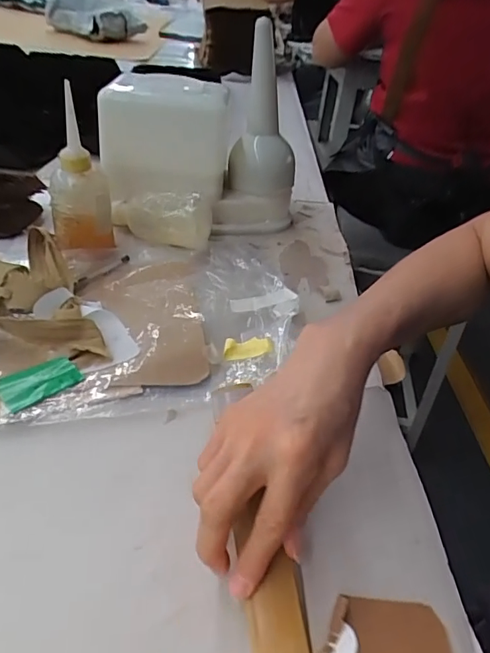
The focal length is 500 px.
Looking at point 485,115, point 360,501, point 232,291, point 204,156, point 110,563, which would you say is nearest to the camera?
point 110,563

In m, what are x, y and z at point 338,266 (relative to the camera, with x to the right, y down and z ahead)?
(0.114, -0.073, 0.603)

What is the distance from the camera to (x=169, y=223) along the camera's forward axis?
608mm

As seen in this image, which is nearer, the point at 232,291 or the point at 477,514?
the point at 232,291

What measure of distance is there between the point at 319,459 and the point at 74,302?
300 mm

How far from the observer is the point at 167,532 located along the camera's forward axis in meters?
0.32

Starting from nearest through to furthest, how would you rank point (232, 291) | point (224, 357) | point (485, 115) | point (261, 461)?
point (261, 461)
point (224, 357)
point (232, 291)
point (485, 115)

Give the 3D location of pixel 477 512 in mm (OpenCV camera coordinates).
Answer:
(590, 471, 1259)

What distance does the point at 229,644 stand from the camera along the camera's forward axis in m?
0.27

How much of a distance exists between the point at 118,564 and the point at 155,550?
0.02m

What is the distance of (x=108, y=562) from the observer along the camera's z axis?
0.997 feet

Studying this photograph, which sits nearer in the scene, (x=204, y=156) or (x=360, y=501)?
(x=360, y=501)

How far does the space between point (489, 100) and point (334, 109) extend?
1.288ft

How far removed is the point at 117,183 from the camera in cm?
65.8

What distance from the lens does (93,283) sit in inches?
20.61

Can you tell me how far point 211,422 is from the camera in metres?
0.39

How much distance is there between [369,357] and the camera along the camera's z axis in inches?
12.56

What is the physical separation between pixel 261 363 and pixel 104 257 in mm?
232

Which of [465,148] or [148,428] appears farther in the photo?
[465,148]

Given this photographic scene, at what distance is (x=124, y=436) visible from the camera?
38.1cm

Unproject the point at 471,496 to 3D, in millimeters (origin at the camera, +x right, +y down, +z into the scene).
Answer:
(576, 433, 1265)

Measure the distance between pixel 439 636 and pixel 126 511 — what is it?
0.667ft

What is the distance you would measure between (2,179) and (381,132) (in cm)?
76.0
